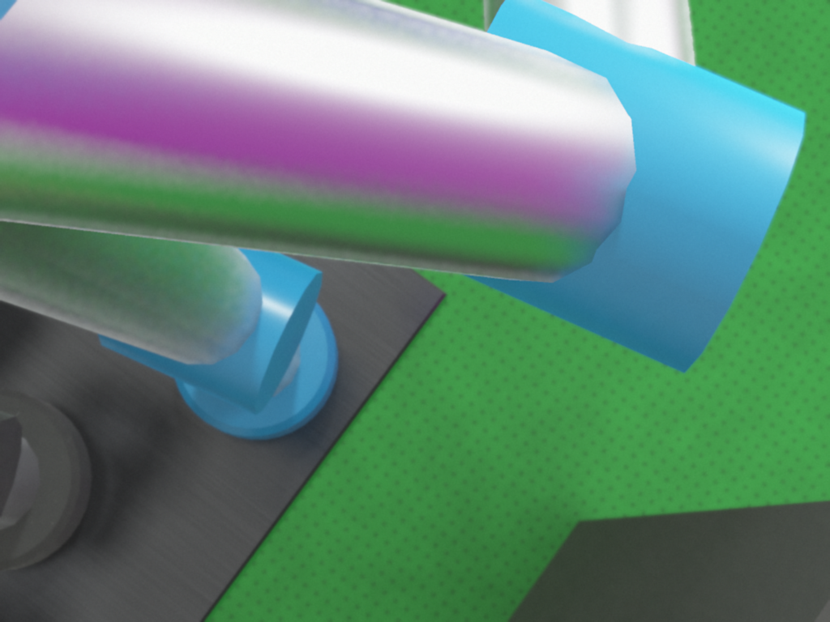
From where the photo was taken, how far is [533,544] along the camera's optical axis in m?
1.729

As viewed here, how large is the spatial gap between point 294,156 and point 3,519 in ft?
1.770

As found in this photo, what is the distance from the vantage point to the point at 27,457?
746 millimetres

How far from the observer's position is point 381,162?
259mm

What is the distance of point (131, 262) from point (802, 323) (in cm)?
150.8

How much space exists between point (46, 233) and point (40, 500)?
49.4 centimetres

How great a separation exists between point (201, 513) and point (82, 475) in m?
0.069

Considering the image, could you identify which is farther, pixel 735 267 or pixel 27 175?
pixel 735 267

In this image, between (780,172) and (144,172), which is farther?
(780,172)

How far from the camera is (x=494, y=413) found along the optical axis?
1.753 meters

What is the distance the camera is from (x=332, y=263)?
2.682ft

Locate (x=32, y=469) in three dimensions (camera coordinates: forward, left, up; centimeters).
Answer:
(75.2, 19.9, -8.3)

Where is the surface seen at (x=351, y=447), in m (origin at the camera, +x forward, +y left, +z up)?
(1.747, 0.077, -0.165)

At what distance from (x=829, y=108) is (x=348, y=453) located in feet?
2.428

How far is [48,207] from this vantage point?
0.227m

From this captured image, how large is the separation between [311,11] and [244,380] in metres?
0.354

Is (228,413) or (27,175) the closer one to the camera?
(27,175)

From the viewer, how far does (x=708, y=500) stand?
173.7 centimetres

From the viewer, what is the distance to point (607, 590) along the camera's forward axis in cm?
114.6

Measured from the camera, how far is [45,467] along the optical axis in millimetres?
765

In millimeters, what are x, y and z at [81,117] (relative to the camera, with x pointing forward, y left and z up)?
(215, 50, 29)

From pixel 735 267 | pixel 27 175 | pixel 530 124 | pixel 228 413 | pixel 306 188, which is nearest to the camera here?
pixel 27 175

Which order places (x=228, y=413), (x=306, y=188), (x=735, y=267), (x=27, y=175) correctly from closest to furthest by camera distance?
(x=27, y=175) → (x=306, y=188) → (x=735, y=267) → (x=228, y=413)
